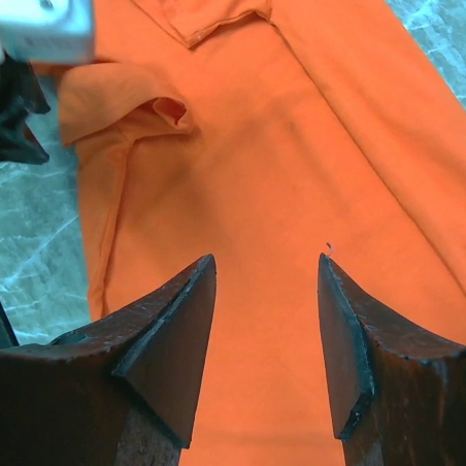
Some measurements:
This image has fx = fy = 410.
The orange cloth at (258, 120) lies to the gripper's left.
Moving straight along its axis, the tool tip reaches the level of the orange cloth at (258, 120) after 0.197 meters.
